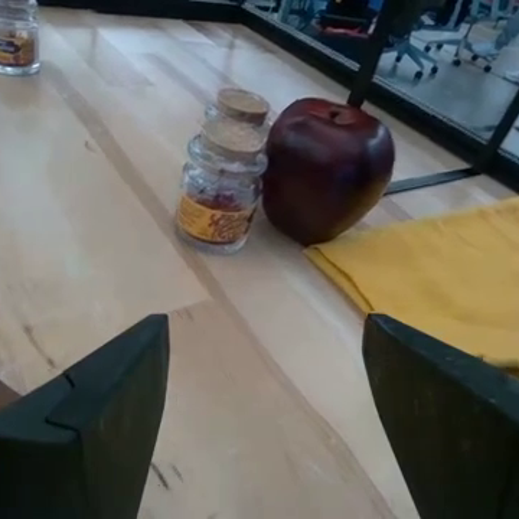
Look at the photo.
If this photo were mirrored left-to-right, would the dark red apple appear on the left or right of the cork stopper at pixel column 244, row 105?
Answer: left
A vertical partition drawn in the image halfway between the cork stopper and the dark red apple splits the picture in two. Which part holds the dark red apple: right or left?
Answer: right
